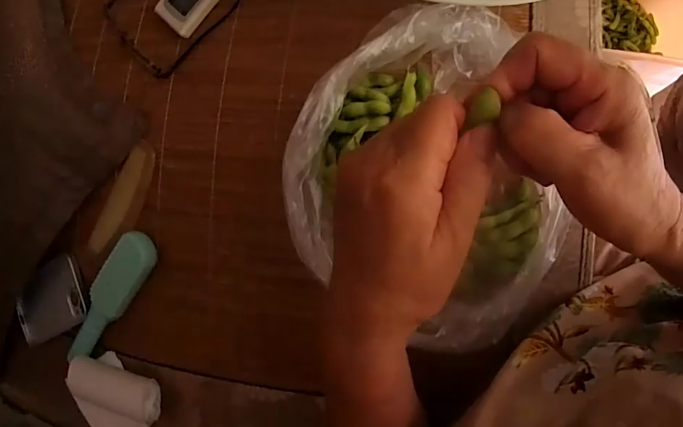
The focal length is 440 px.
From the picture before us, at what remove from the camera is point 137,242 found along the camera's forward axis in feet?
1.261

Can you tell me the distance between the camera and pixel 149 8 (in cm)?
40.8

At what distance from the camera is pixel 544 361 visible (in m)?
0.287

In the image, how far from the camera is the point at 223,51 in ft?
1.261

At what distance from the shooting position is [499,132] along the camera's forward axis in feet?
0.614

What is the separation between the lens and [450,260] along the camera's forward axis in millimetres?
196

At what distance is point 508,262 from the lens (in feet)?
1.047

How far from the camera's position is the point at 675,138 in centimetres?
43.4

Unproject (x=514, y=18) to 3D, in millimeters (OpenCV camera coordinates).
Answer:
(140, -169, 332)

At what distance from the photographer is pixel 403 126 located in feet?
0.642

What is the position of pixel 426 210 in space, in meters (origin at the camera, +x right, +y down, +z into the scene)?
(0.036, -0.001, 0.184)

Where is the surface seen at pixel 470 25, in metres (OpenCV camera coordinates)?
(0.088, -0.138, 0.292)
